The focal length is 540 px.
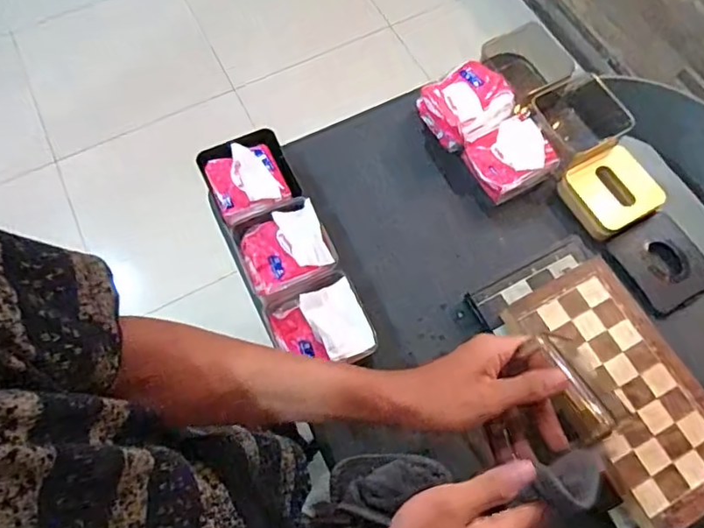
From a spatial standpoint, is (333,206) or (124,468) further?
(333,206)

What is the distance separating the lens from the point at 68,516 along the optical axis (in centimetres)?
28.2

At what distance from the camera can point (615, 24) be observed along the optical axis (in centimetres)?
173.6

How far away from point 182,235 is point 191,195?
0.139 m

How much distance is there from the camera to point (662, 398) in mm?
629

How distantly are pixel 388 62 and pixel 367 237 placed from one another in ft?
4.241

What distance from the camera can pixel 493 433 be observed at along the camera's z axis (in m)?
0.448

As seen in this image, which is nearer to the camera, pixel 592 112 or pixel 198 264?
pixel 592 112

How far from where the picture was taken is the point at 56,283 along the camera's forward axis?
35.4 centimetres

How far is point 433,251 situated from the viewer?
78.5cm

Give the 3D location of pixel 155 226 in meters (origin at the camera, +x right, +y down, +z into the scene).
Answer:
(-0.657, -0.131, 1.820)

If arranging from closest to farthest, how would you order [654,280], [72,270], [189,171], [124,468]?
[124,468]
[72,270]
[654,280]
[189,171]

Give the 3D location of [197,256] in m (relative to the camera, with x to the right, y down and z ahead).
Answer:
(-0.516, -0.028, 1.822)

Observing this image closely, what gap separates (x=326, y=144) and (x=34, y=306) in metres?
0.570

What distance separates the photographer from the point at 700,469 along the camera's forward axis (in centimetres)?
60.0

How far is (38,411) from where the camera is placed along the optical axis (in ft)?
0.883

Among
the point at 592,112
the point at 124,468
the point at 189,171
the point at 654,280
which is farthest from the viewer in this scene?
the point at 189,171

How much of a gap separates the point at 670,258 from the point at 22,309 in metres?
0.784

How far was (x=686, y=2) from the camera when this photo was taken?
149.0 centimetres

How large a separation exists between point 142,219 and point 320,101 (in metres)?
0.746

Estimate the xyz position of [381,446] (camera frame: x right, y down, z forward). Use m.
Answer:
(0.037, 0.224, 0.691)

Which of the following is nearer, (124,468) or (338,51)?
(124,468)

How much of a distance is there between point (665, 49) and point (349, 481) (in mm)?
1627
